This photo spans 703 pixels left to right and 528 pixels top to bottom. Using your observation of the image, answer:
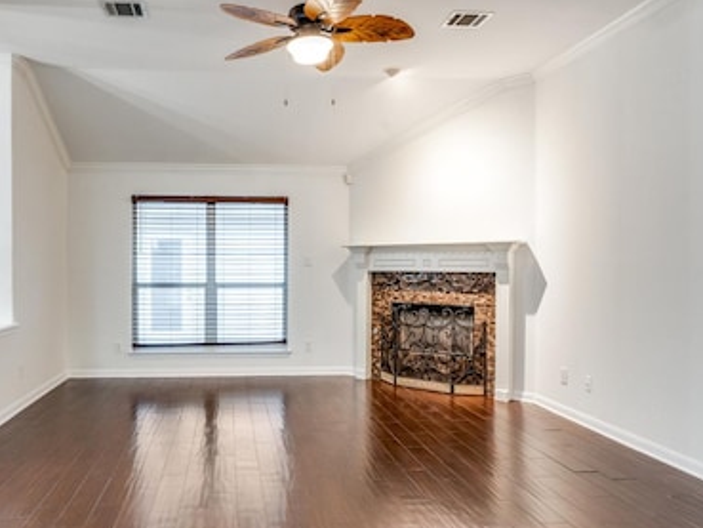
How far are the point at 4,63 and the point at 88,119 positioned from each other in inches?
44.4

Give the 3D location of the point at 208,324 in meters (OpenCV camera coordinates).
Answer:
(-1.67, 0.71, 6.98)

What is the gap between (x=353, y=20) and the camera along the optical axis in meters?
3.51

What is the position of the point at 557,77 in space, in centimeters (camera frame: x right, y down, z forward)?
(168, -155, 537)

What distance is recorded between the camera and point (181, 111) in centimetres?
596

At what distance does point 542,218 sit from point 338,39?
2.78 metres

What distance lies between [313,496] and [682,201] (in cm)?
282

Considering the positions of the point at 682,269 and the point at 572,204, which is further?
the point at 572,204

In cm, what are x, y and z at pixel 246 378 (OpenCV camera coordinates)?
(-120, 129, 683)

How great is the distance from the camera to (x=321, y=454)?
4.11m

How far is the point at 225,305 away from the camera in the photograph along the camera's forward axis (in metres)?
7.04

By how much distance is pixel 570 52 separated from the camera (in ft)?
16.8

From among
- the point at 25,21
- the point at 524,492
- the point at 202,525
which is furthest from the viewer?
the point at 25,21

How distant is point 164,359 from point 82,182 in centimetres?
220

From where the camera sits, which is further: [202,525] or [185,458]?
[185,458]

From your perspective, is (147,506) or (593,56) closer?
(147,506)

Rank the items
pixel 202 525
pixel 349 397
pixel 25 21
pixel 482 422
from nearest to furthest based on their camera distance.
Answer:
1. pixel 202 525
2. pixel 25 21
3. pixel 482 422
4. pixel 349 397

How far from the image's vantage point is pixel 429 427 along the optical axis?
485cm

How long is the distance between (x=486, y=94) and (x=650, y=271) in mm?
2492

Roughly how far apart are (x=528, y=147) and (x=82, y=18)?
386 cm

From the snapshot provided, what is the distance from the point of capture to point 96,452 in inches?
155

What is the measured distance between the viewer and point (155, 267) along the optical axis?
6842 mm

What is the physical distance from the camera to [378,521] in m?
3.03
